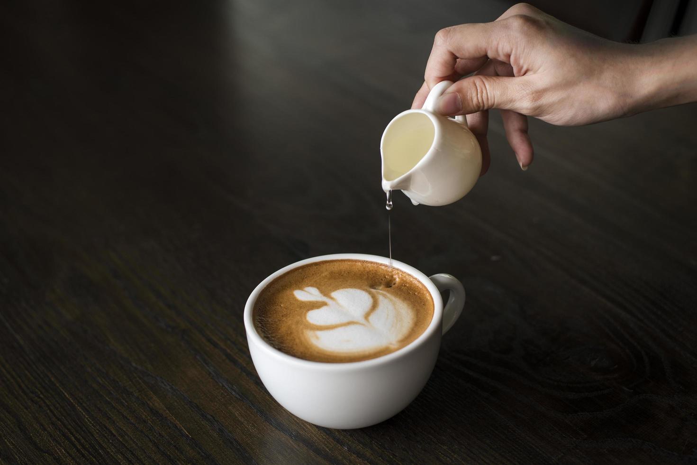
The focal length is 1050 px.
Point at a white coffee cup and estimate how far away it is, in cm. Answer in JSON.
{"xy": [355, 379], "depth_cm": 49.4}
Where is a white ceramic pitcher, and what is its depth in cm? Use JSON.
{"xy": [430, 153], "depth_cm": 53.8}
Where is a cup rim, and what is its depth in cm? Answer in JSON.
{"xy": [346, 365], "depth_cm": 49.1}
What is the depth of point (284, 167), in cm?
79.2
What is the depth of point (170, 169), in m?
0.787
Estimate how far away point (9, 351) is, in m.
0.581
